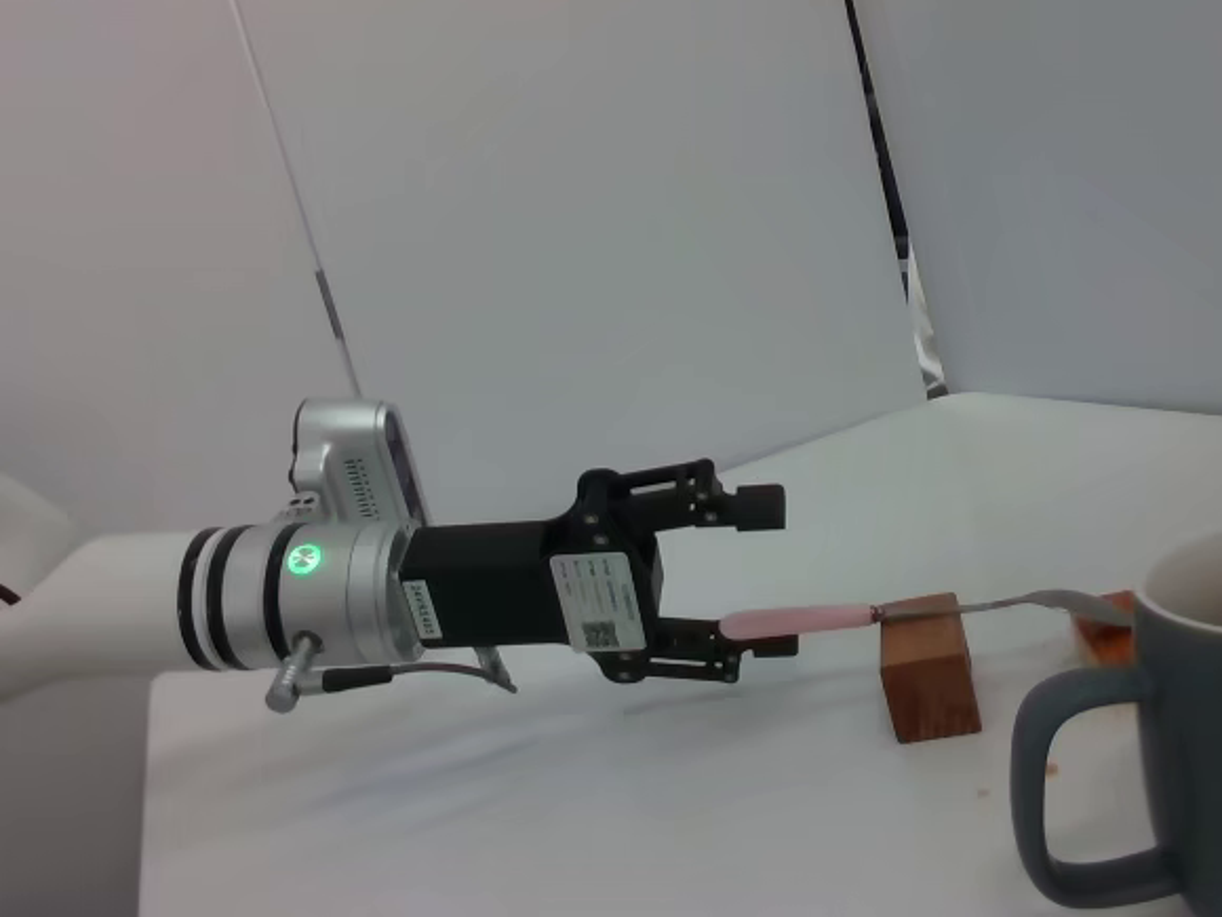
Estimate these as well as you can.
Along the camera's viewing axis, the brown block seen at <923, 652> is 45 cm out.
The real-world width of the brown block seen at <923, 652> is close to 3 cm.
